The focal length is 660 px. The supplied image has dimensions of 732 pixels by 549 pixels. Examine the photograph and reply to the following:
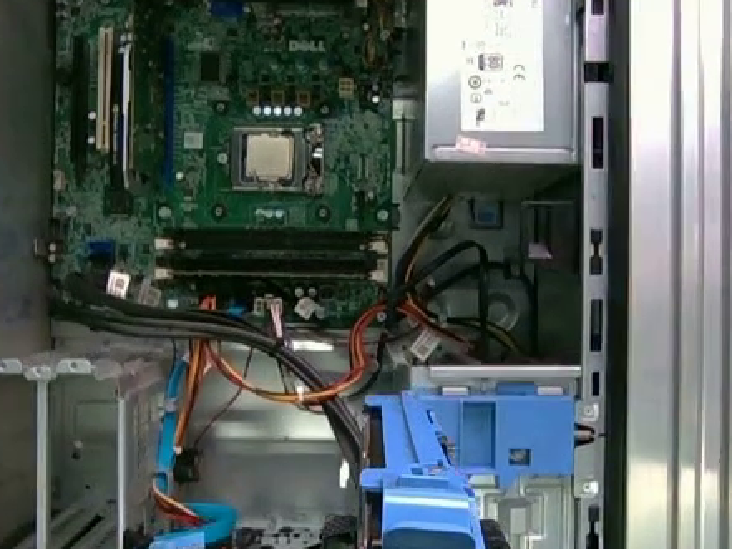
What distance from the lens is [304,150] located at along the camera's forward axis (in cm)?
47.1

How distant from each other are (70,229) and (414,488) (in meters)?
0.412

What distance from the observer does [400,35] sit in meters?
0.479

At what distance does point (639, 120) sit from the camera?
49.8 cm

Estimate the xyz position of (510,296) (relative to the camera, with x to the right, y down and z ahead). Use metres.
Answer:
(0.107, 0.016, 0.487)

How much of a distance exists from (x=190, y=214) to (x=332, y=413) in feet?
0.608

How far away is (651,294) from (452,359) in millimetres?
175

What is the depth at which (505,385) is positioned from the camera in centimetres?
33.0

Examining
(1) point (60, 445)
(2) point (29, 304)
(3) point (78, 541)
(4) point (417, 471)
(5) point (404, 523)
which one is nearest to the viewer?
(5) point (404, 523)

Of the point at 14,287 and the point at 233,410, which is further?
the point at 233,410

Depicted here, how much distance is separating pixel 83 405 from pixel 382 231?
0.836 feet

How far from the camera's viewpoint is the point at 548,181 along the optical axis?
0.378 meters

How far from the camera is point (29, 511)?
437 mm

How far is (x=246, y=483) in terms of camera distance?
1.597ft

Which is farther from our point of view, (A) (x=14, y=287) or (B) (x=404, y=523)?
(A) (x=14, y=287)

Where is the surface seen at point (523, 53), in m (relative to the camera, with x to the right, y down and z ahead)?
(0.081, -0.114, 0.338)

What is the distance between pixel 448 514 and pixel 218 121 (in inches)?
15.97

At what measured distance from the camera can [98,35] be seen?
473 mm

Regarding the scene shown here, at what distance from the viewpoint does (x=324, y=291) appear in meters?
0.468

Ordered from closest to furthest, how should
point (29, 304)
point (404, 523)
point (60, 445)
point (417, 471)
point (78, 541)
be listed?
point (404, 523), point (417, 471), point (78, 541), point (29, 304), point (60, 445)

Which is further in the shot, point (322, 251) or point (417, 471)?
point (322, 251)

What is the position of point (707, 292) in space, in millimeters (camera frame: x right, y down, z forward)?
(263, 14, 498)

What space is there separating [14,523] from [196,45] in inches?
13.61
